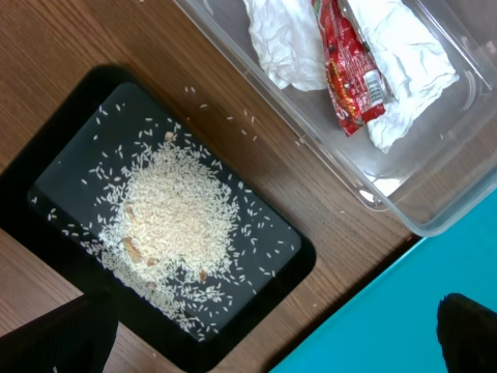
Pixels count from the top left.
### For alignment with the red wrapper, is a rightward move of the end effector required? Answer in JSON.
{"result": true}

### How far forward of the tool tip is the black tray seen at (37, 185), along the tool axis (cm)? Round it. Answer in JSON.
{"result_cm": 23}

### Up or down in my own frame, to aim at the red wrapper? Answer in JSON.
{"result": "up"}

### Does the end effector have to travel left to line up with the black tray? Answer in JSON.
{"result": true}

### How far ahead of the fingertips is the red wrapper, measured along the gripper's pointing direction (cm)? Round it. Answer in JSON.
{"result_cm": 26}

